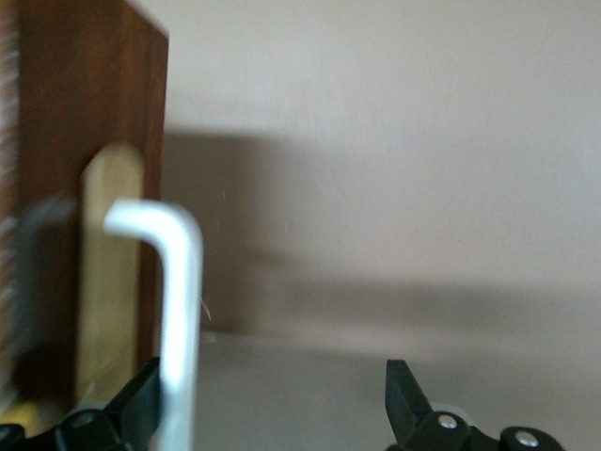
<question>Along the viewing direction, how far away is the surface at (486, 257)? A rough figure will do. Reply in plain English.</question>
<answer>The camera sees the surface at (486, 257) at a depth of 26 centimeters.</answer>
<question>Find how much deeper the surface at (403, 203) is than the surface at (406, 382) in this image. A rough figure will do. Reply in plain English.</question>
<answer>The camera's distance to the surface at (403, 203) is greater than its distance to the surface at (406, 382) by 14 centimeters.</answer>
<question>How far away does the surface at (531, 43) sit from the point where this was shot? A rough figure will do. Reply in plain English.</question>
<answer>The picture puts the surface at (531, 43) at a depth of 25 centimeters.</answer>
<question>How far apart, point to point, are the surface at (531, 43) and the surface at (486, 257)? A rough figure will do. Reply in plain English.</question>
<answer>The surface at (531, 43) and the surface at (486, 257) sit about 15 centimeters from each other.</answer>
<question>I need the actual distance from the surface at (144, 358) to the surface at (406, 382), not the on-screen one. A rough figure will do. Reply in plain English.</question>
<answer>The segment joining the surface at (144, 358) and the surface at (406, 382) has a length of 12 centimeters.</answer>
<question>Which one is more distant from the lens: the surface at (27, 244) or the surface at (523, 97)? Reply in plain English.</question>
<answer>Between the surface at (523, 97) and the surface at (27, 244), the one that lies farther from the camera is the surface at (523, 97).</answer>
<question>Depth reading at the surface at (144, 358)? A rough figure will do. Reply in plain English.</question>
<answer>The z-distance from the camera to the surface at (144, 358) is 17 centimeters.</answer>
